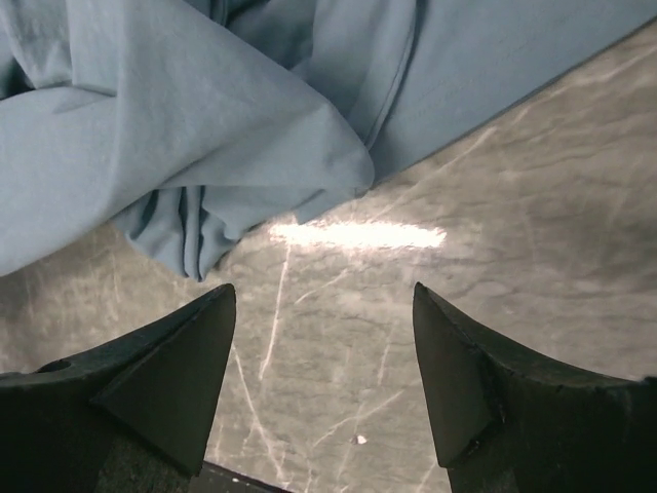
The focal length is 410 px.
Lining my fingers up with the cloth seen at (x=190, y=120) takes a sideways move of 5.4 centimeters to the left.
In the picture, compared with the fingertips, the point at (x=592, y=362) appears lower.
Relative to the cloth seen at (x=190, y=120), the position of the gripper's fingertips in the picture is lower.
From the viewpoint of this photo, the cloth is 16.2 centimeters away.
